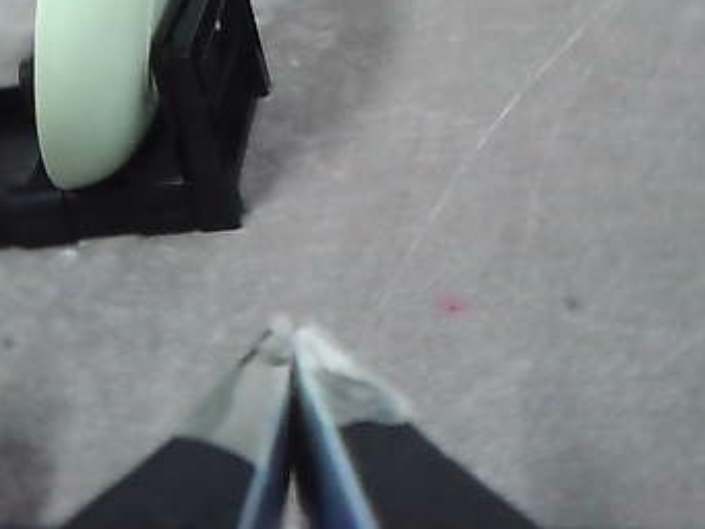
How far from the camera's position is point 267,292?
33.2 centimetres

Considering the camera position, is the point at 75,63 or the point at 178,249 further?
the point at 178,249

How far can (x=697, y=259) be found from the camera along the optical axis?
30.9 centimetres

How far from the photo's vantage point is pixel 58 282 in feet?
1.168

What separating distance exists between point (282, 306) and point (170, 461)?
0.232 meters

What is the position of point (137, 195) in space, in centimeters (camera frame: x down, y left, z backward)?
(-2.7, 8.4, -35.9)

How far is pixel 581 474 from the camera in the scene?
25.5 cm

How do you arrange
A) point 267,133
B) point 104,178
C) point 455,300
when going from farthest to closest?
point 267,133, point 104,178, point 455,300

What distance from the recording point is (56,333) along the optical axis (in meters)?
0.333

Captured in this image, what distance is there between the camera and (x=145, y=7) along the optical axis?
0.975 ft

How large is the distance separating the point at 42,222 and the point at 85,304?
4.8cm

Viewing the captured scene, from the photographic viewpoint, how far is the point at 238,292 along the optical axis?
1.097 feet

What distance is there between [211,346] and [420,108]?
155mm

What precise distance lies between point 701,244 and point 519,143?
88 millimetres

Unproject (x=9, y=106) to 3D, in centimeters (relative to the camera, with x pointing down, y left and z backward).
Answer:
(-7.8, 17.1, -45.1)

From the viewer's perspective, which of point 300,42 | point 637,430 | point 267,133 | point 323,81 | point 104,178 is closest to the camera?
point 637,430

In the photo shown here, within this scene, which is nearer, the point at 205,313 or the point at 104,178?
the point at 205,313

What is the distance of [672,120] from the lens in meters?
0.369

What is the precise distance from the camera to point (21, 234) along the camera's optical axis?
0.373 meters

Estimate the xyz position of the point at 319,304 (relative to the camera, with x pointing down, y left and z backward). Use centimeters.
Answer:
(1.4, 1.1, -32.3)

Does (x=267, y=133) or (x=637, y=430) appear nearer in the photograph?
(x=637, y=430)

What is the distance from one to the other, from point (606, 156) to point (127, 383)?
0.196 metres

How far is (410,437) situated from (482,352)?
0.643 feet
